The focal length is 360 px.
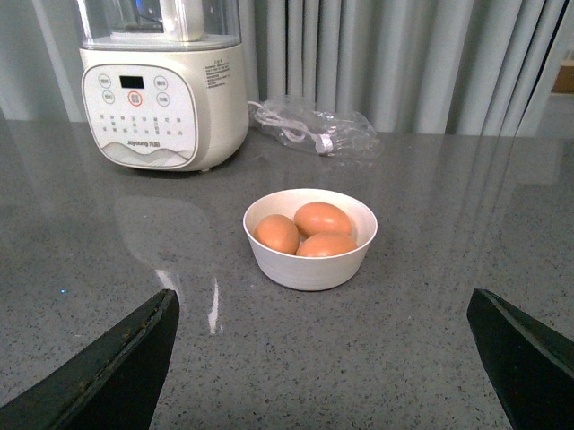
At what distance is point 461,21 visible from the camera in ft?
1.98

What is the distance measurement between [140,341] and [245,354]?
0.19 meters

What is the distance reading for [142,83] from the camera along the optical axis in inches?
16.86

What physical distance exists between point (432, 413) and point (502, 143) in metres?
0.60

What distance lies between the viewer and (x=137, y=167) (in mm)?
488

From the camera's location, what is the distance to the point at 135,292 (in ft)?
1.00

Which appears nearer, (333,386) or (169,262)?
(333,386)

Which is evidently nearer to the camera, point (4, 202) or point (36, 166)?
point (4, 202)

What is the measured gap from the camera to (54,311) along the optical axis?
0.29m

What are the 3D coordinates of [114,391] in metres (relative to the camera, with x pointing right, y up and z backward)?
(-0.035, -0.035, -0.072)

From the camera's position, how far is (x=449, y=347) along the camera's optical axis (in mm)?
259

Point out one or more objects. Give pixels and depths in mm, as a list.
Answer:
- white bowl [309,269]: 283 mm

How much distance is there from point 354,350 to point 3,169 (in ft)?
1.91

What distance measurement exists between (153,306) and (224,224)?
0.32 metres

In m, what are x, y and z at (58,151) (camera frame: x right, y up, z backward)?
(-0.393, 0.116, -0.607)

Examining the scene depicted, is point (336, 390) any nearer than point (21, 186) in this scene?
Yes

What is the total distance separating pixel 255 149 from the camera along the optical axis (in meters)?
0.62

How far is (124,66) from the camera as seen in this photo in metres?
0.42
